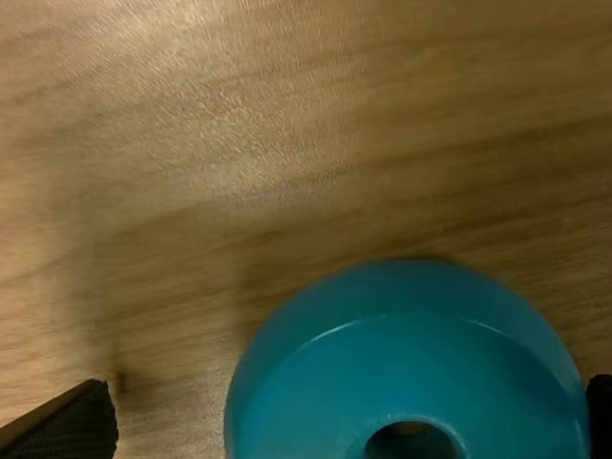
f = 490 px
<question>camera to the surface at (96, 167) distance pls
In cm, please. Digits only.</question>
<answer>8.7</answer>
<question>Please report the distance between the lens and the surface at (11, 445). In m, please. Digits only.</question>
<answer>0.066</answer>
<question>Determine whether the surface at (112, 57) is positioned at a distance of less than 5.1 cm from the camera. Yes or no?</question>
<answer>no</answer>
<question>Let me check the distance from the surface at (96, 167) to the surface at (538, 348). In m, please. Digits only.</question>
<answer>0.078</answer>
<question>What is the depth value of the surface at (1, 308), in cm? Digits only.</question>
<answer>9.6</answer>
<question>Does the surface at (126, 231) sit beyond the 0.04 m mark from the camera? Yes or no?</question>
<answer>yes</answer>
